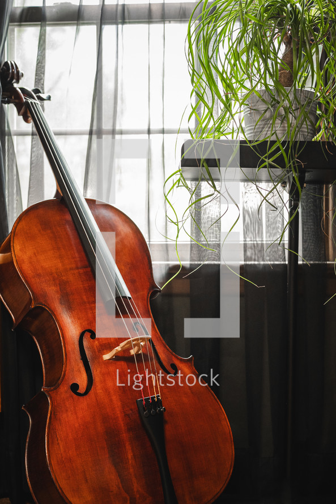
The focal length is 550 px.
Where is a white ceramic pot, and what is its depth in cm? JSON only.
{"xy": [281, 119], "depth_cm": 122.0}
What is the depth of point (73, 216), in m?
1.281
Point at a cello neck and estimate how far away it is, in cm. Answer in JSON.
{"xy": [79, 210], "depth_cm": 128.6}
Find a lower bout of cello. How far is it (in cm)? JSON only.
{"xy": [123, 458], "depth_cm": 105.8}
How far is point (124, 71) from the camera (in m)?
1.600
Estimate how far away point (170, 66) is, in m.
1.607
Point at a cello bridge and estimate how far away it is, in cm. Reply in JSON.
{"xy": [129, 346], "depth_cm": 112.0}
